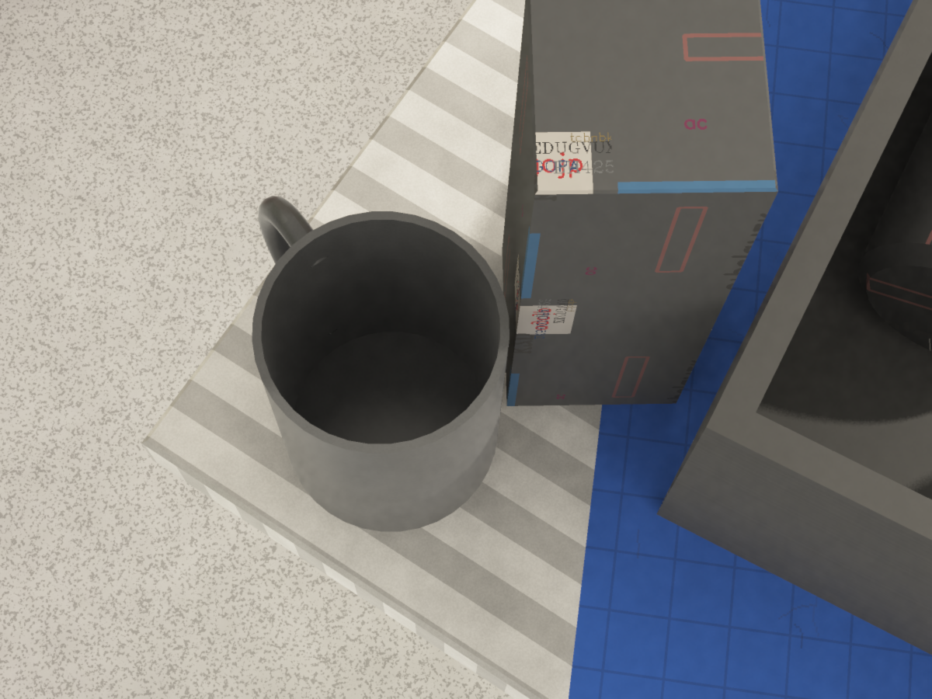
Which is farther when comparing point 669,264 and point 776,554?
point 776,554

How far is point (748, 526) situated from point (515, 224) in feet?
0.452

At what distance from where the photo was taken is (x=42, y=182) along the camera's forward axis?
1497 millimetres

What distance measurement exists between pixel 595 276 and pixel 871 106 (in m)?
0.121

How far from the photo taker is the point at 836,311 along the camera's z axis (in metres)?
0.626

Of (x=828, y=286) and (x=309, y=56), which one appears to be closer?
(x=828, y=286)

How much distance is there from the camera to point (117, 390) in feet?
4.688

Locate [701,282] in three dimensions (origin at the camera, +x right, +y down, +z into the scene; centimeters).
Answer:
(7.5, -2.1, 49.1)

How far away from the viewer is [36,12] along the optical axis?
1.558 meters

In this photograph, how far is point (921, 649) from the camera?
1.919 ft

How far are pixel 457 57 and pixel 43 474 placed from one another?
0.861 meters

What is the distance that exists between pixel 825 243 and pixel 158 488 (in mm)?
987

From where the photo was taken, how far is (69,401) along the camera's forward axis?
1425mm

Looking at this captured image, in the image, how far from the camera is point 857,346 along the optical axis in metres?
0.621

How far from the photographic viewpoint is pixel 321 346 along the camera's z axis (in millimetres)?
603

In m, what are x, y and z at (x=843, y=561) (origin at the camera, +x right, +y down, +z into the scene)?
(0.131, 0.074, 0.538)

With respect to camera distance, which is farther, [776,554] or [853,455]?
[853,455]
